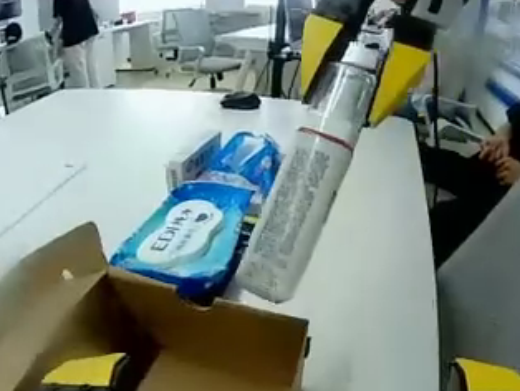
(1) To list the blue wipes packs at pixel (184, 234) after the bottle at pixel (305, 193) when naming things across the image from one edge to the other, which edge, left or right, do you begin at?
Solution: Right
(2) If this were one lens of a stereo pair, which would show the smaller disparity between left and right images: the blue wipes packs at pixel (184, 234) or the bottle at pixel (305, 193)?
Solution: The blue wipes packs
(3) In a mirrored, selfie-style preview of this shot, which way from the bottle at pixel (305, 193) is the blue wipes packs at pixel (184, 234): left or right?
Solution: Right
